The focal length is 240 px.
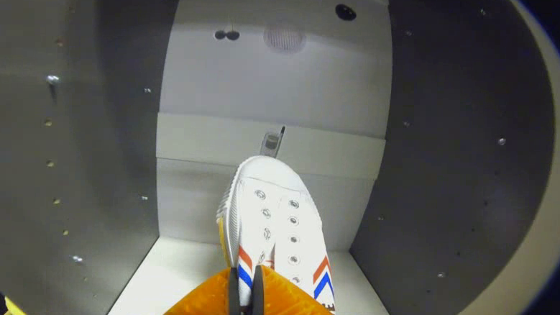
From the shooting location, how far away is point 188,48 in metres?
0.290

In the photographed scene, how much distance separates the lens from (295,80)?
316 millimetres

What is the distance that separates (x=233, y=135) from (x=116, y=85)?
0.172 metres

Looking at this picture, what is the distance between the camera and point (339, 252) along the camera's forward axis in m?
0.377

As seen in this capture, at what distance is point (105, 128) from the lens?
0.594ft

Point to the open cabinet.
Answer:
(105, 135)

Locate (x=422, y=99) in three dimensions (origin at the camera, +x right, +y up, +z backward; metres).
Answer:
(0.187, 0.086, -0.258)

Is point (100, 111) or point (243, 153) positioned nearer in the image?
point (100, 111)

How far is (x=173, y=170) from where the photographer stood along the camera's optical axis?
1.047 feet

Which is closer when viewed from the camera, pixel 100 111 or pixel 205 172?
pixel 100 111

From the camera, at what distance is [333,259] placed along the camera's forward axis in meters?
0.355

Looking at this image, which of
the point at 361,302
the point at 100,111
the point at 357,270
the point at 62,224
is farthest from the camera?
the point at 357,270

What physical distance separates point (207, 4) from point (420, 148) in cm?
38.0

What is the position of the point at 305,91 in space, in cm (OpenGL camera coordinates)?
(3.8, 10.6, -32.0)

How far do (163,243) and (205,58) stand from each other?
334mm

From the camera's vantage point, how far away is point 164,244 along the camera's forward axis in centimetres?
32.0

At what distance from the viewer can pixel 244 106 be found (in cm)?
31.5

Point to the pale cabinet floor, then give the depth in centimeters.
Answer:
[155,290], 21.6 centimeters

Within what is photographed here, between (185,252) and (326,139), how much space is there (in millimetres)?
286

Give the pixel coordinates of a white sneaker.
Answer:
(274,221)
